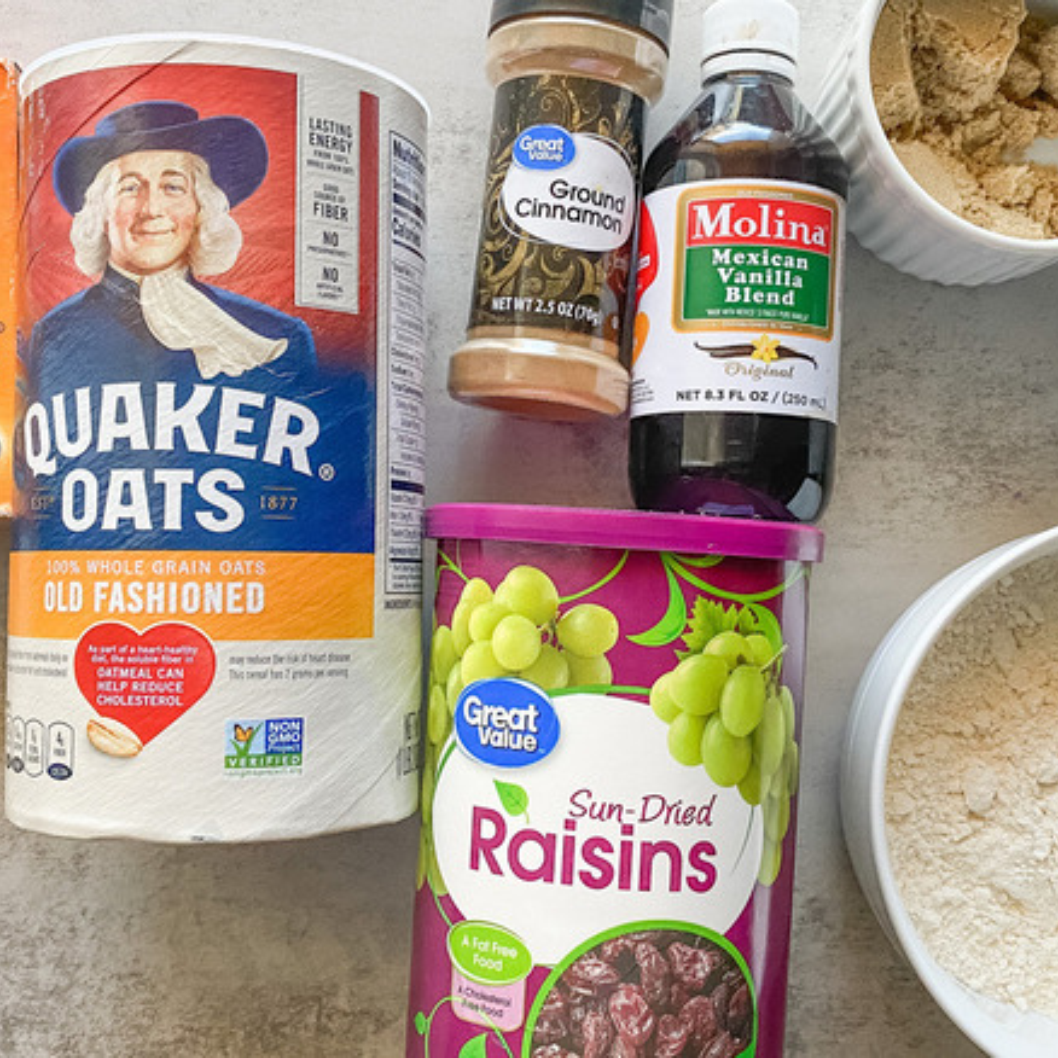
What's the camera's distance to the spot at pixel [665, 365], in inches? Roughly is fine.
15 in
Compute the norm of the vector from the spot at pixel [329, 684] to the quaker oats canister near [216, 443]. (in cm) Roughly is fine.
6 cm
